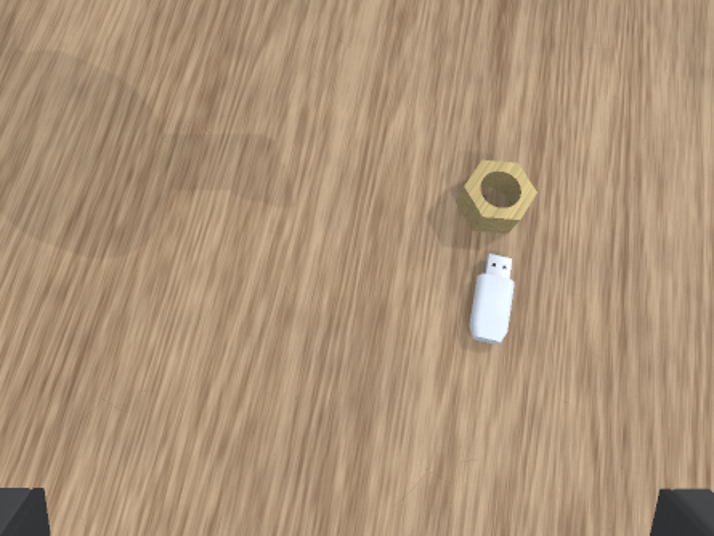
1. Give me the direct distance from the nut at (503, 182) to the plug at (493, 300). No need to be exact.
That's roughly 7 cm.
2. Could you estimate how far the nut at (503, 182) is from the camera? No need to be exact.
32 cm from the camera.
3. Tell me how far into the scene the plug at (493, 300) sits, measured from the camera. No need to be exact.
I'd estimate 30 cm.
